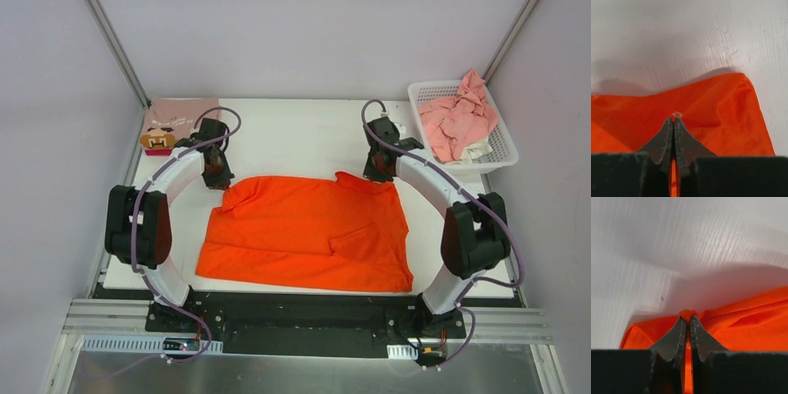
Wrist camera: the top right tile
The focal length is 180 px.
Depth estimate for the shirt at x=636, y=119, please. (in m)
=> about 0.228 meters
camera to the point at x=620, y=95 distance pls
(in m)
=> about 0.227 meters
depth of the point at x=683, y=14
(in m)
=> about 0.201 meters
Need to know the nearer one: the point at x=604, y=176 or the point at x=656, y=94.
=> the point at x=604, y=176
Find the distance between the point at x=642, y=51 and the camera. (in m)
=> about 0.212 meters
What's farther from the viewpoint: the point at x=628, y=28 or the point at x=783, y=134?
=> the point at x=783, y=134
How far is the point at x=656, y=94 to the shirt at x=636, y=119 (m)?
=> about 0.041 meters
